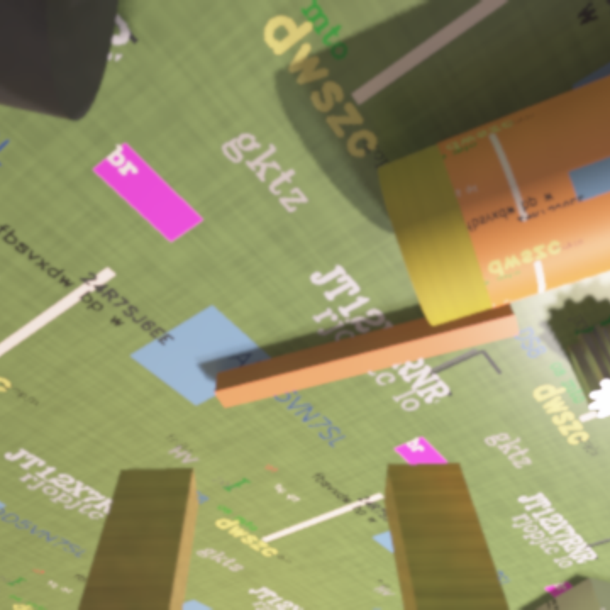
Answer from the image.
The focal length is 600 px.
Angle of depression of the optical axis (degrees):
49°
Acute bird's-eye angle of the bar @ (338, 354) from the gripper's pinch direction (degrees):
21°
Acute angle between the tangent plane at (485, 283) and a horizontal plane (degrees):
5°
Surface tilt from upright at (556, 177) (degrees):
45°
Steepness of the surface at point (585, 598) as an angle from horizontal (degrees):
90°
